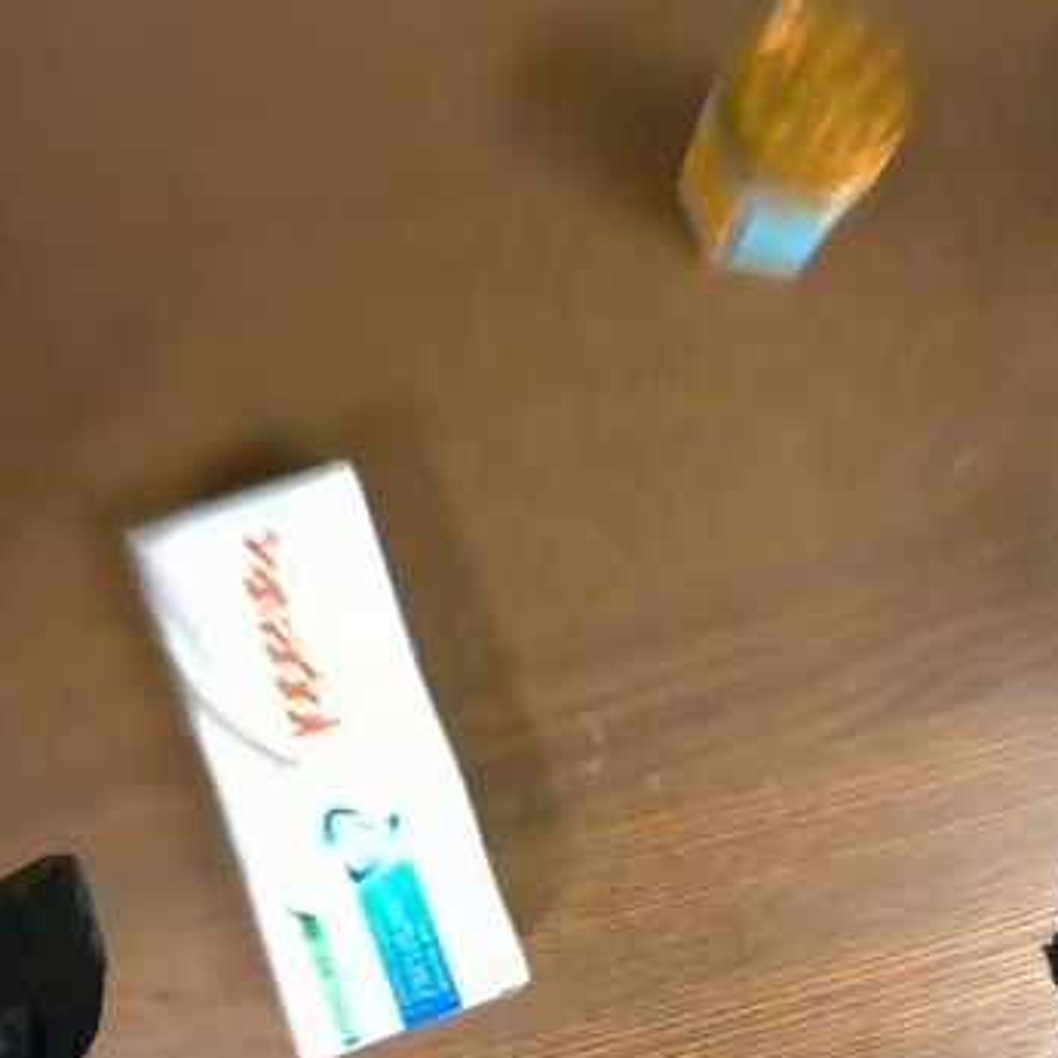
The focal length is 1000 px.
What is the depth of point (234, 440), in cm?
24.5
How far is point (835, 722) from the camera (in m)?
0.250
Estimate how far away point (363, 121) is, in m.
0.252
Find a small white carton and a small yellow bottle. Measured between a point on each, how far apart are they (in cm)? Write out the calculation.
Small white carton: at (326, 752), depth ≈ 21.4 cm
Small yellow bottle: at (795, 130), depth ≈ 20.9 cm
Offset across the image ≈ 16.5 cm
Depth offset = 21.4 - 20.9 = 0.5 cm
Distance = √(offset across the image² + depth offset²) = √(16.5² + 0.5²) = 16.5 cm
